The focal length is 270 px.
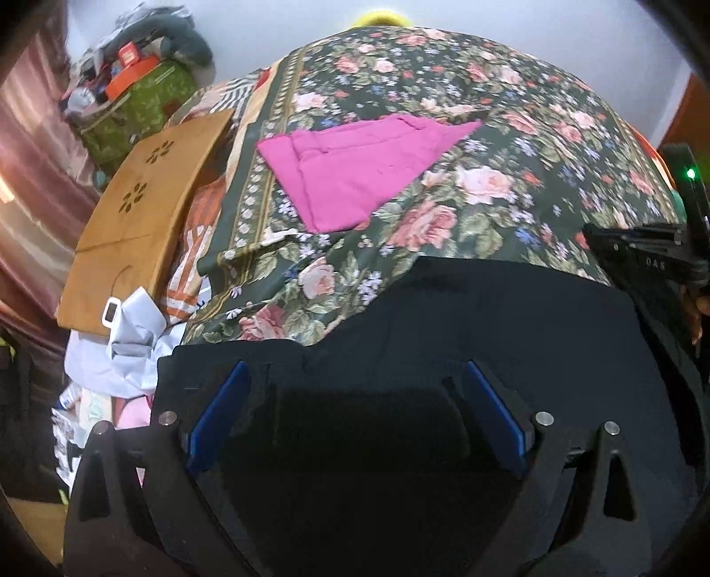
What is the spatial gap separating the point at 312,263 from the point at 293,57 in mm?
529

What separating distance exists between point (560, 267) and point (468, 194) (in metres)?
0.105

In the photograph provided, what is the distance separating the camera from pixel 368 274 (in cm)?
23.1

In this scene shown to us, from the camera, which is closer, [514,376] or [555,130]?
[514,376]

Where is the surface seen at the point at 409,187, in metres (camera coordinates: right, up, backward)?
(0.055, 0.103, -0.270)

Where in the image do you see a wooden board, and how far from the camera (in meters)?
(137, 213), 0.355 meters

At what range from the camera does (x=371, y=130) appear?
345 millimetres

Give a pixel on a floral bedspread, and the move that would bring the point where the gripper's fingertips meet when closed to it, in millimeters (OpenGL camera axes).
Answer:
(487, 186), offset (121, 127, -88)

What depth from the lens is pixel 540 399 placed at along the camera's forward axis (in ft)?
0.364

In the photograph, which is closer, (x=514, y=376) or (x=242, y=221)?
(x=514, y=376)

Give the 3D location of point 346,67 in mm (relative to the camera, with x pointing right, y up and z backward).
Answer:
(-20, 414, -394)

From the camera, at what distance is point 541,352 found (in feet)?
0.409

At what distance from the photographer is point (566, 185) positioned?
21.9 centimetres

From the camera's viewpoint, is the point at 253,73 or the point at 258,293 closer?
the point at 258,293

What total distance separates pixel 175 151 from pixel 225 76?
3.605ft

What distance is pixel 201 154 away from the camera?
0.405m

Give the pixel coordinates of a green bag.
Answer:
(132, 106)

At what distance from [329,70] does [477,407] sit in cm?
54.6

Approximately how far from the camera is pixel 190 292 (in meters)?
0.339

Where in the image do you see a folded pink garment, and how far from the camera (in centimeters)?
(364, 173), 30.1 centimeters

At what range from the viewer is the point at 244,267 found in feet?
0.848
